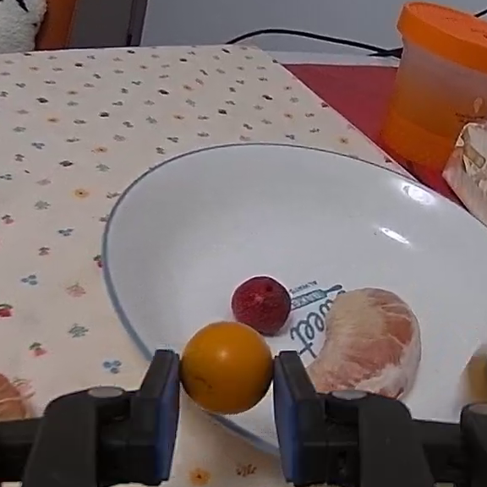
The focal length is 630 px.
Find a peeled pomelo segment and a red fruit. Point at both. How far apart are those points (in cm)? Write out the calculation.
Peeled pomelo segment: pixel (374, 340), depth ≈ 23.9 cm
Red fruit: pixel (259, 304), depth ≈ 24.6 cm
Gap across the image ≈ 4.7 cm
Depth gap = 24.6 − 23.9 = 0.7 cm
Distance = √(gap across the image² + depth gap²) = √(4.7² + 0.7²) = 4.8 cm
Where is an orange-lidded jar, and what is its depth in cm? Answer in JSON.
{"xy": [456, 84], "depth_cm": 39.8}
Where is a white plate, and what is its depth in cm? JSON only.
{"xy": [321, 194], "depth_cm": 32.2}
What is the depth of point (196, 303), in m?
0.260
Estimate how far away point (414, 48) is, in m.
0.408
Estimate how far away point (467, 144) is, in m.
0.396
